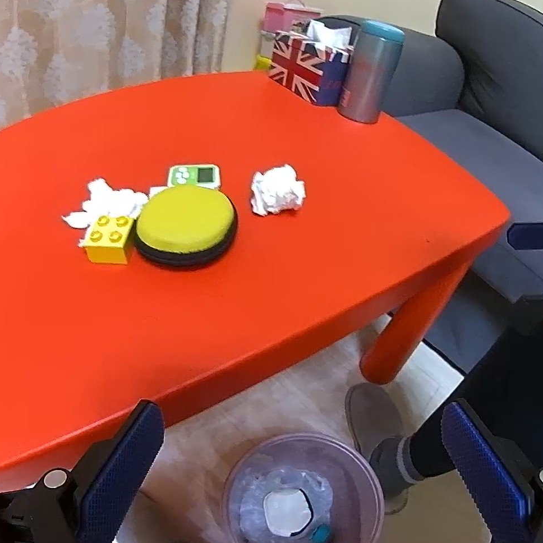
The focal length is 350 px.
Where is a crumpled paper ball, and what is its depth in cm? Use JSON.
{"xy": [278, 189], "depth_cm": 27.0}
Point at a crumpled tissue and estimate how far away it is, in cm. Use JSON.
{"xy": [106, 203], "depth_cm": 23.6}
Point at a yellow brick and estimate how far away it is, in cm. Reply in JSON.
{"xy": [110, 239], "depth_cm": 21.0}
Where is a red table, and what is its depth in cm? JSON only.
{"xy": [19, 335], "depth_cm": 17.3}
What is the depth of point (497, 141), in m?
0.726
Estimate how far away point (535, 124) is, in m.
0.701
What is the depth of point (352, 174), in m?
0.354
